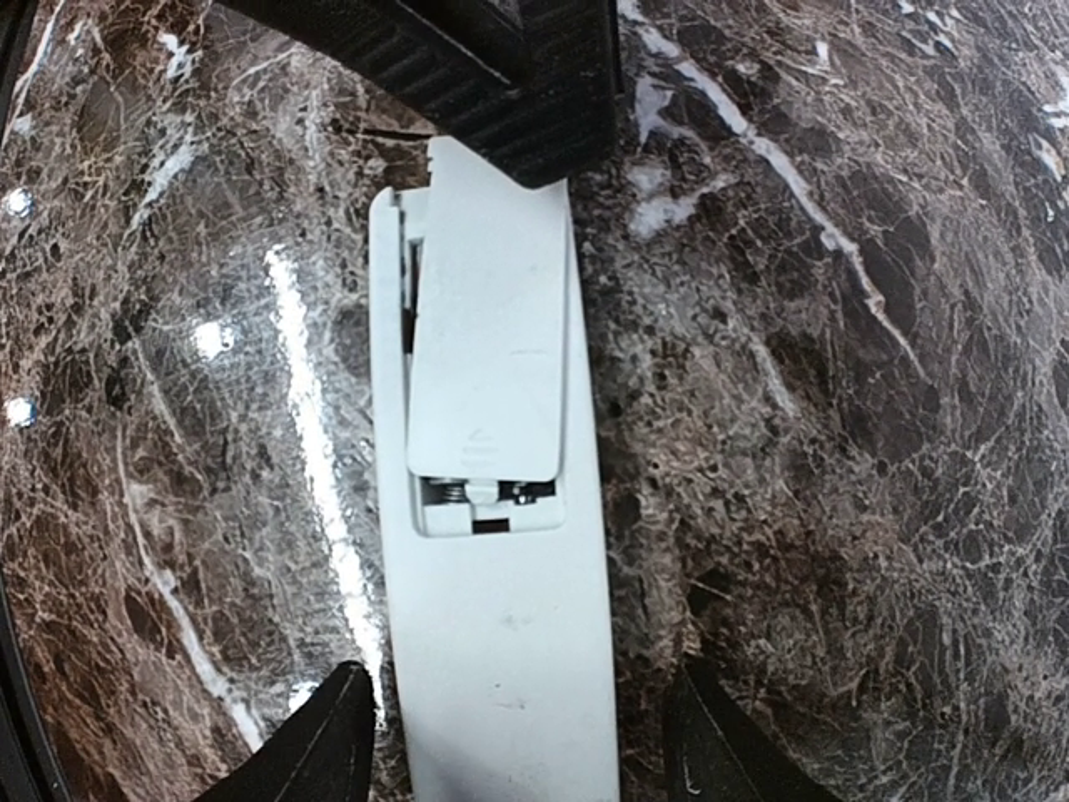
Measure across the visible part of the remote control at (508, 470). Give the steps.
Actual size ~ 3.5 cm
Edge pixels: (378, 480), (596, 464)
Size in the image = sqrt((596 - 378)**2 + (480 - 464)**2) = 219 px
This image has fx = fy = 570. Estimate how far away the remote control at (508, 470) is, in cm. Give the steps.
Depth = focal length * actual size / size in the image = 570 * 3.5 / 219 = 9.1 cm
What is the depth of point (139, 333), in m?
0.118
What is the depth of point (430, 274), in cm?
9.1
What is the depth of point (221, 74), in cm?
12.8
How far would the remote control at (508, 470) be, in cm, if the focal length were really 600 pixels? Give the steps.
Depth = focal length * actual size / size in the image = 600 * 3.5 / 219 = 9.6 cm
